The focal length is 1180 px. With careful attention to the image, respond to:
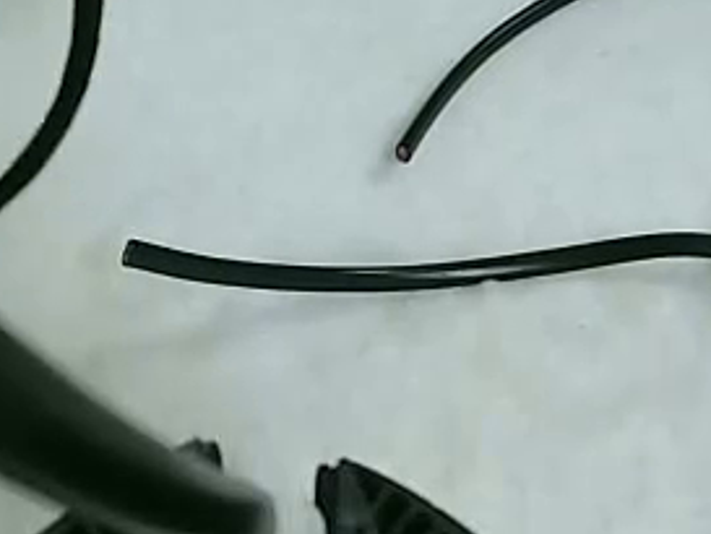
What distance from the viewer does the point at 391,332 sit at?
247mm

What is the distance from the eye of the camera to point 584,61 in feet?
0.912

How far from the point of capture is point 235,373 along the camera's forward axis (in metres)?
0.245

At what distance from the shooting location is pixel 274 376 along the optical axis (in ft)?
0.800

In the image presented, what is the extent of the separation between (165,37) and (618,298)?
0.126 m

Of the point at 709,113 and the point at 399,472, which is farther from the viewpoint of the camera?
the point at 709,113

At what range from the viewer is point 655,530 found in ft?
0.729

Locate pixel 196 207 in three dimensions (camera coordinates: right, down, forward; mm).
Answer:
(-36, -13, 265)

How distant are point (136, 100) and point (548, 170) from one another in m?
0.098

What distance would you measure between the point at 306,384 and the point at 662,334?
0.073 meters

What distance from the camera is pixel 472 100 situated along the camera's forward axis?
0.274 metres

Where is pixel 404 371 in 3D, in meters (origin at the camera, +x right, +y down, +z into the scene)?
(0.010, 0.021, 0.242)

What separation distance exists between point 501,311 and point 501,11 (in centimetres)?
8.0

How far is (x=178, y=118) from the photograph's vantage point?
27.8 centimetres

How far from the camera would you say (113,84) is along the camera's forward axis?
0.931 feet

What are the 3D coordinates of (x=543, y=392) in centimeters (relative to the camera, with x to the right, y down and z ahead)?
(3.7, 2.5, 23.8)

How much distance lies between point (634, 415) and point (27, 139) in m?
0.151

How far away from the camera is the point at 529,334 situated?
0.244 m

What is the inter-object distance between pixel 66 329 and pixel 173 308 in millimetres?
24
